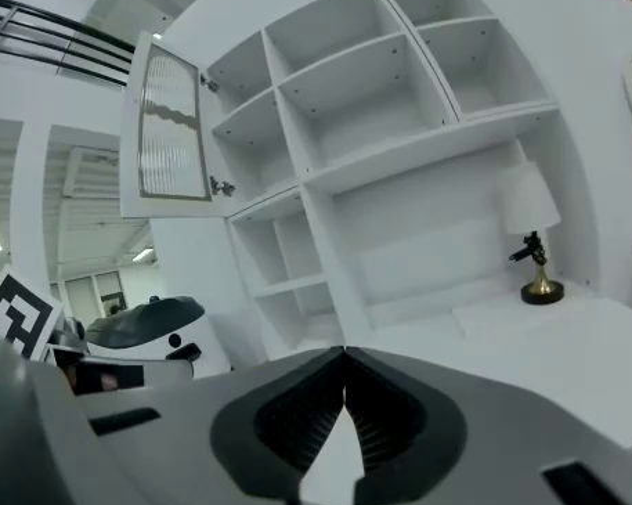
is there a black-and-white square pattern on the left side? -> yes, at the left edge
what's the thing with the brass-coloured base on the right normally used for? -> it's a lamp, used to light up a room or desk.
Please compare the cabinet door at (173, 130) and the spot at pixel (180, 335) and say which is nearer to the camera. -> the cabinet door at (173, 130)
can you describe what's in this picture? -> a robot gripper points toward a mostly empty white shelving unit with an open glass-panelled door and a small lamp on the right.
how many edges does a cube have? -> twelve edges
